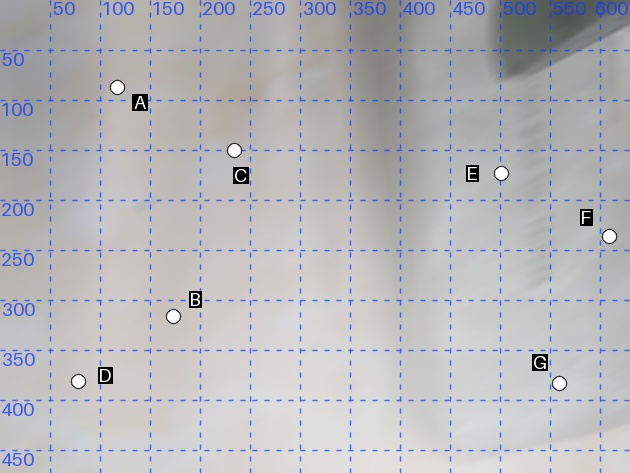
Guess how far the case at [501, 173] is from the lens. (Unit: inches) 9.4
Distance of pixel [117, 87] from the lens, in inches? 9.3
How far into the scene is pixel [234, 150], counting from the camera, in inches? 9.8
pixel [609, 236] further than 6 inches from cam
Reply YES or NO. YES
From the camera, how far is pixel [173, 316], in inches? 9.9
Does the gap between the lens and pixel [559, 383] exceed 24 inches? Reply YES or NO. NO
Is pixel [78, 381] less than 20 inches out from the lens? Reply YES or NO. YES
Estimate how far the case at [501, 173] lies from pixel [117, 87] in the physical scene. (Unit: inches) 4.3
